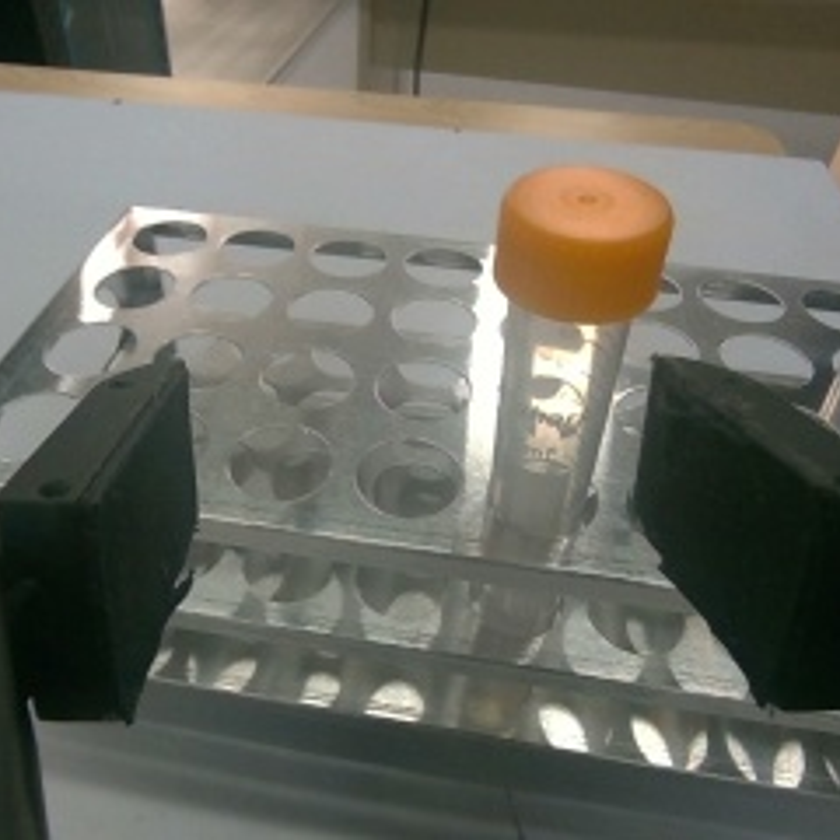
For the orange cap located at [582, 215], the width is 1.9 cm.
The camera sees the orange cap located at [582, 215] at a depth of 8.9 cm.
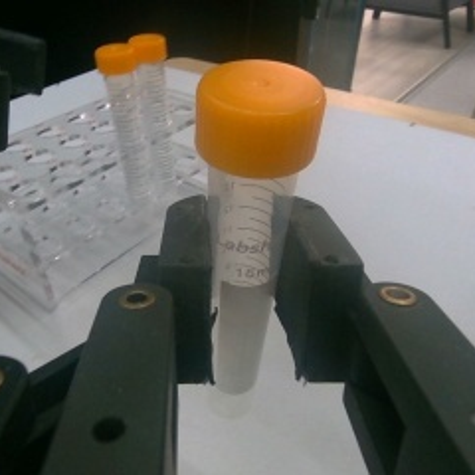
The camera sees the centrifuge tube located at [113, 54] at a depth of 22.3 cm.
